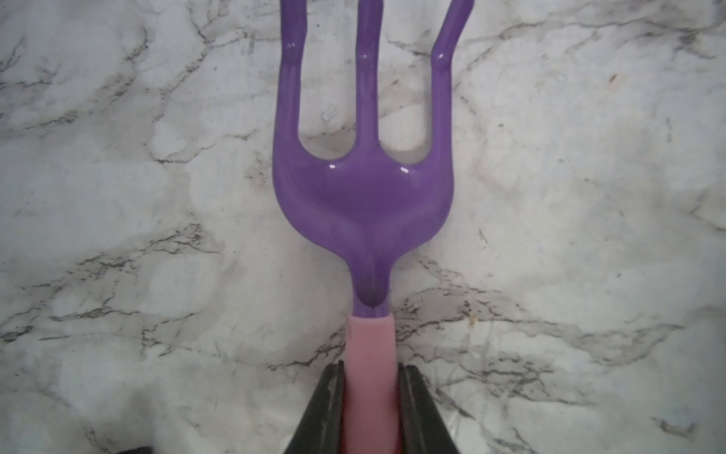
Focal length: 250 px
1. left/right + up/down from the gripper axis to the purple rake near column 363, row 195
left: 0.1 cm, up: 5.3 cm
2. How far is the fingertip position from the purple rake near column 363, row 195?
approximately 6.5 cm
